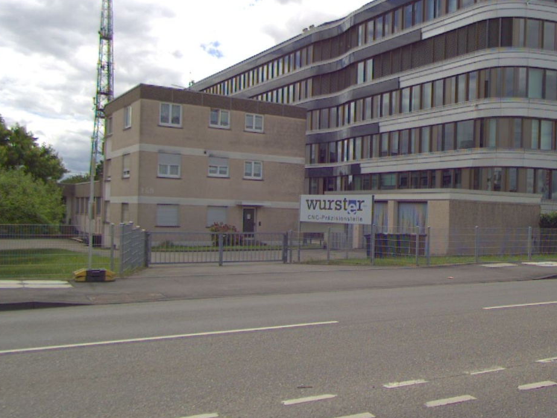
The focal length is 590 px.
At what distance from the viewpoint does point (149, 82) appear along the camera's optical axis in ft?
117

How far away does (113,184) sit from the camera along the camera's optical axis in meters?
39.5

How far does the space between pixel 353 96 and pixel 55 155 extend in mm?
32206

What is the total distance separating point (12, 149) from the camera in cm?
2831

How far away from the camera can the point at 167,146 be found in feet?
119

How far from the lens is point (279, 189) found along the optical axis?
3972 cm

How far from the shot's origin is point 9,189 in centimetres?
1646

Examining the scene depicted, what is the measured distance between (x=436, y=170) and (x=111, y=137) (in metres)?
24.1

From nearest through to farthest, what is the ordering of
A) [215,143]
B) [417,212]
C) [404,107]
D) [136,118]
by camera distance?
1. [417,212]
2. [136,118]
3. [215,143]
4. [404,107]

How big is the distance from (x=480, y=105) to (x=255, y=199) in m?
17.9

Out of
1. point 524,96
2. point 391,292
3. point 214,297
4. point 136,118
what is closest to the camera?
point 214,297

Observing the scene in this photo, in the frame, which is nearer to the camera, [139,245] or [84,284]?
[84,284]

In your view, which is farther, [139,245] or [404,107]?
[404,107]

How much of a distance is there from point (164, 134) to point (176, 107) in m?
1.77

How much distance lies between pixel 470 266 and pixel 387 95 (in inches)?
1471

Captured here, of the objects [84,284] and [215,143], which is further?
[215,143]

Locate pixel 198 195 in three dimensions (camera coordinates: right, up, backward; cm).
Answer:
(-484, 79, -3709)

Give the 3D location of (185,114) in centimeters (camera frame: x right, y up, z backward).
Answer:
(-551, 548, -3664)

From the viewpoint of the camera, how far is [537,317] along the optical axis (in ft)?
28.0

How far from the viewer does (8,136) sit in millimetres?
29194

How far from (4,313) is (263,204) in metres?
30.3

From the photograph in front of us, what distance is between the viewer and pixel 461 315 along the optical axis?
881cm

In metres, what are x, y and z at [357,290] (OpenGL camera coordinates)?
(1.58, -1.56, -11.74)
